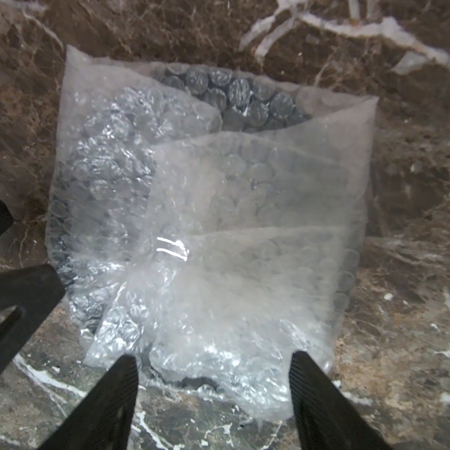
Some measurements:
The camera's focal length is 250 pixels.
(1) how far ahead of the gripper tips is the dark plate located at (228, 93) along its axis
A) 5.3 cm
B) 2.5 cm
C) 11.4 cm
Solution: A
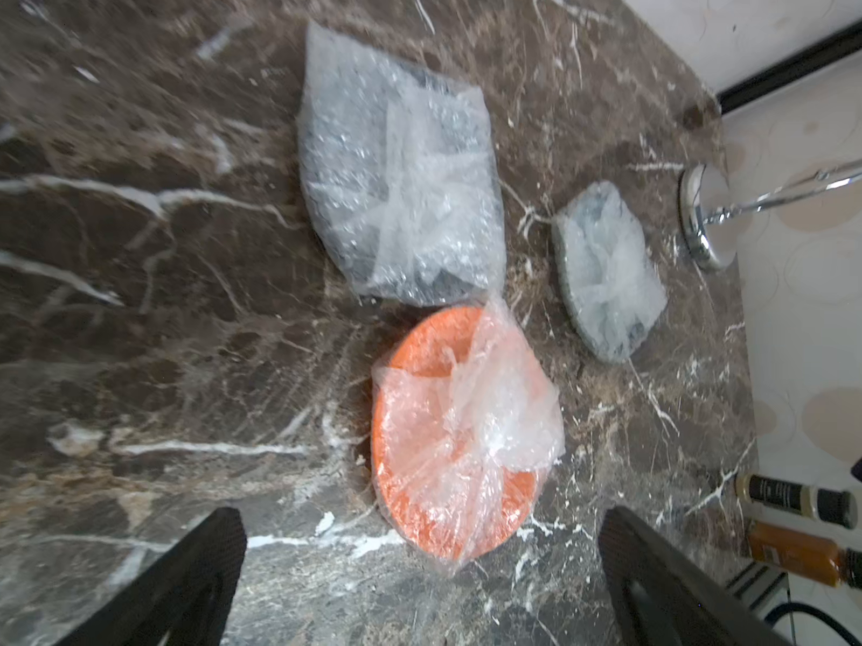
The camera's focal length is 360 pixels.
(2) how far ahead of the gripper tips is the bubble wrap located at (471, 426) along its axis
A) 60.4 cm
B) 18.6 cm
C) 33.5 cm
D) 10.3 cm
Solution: D
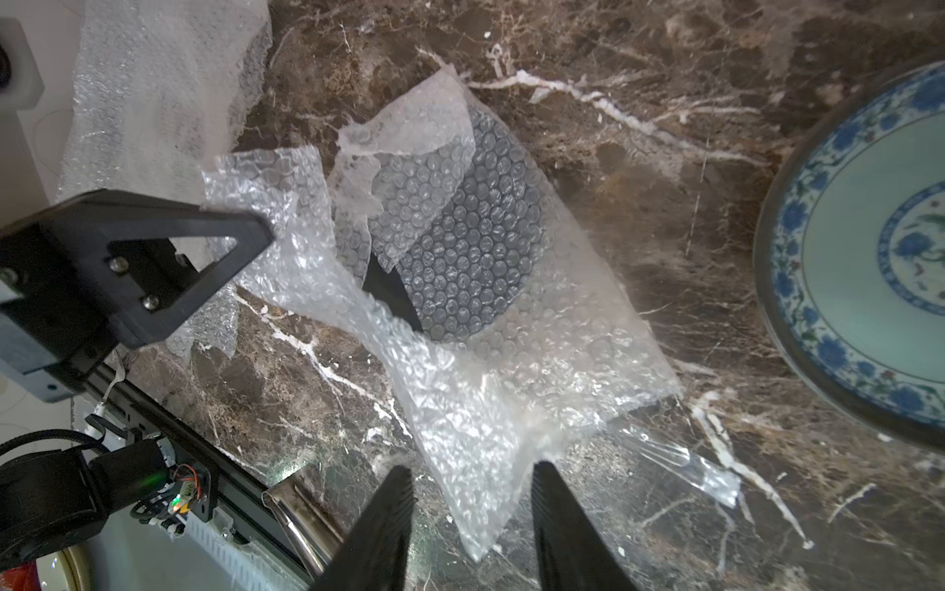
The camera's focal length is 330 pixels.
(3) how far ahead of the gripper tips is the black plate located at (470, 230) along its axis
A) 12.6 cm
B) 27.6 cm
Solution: A
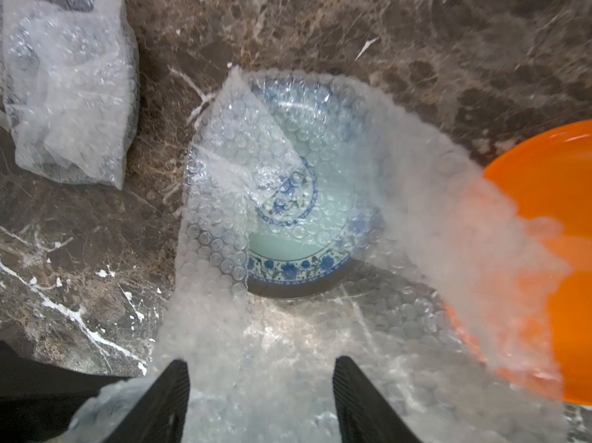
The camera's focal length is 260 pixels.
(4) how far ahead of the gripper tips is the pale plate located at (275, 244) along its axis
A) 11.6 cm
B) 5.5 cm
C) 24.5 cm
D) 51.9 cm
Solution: A
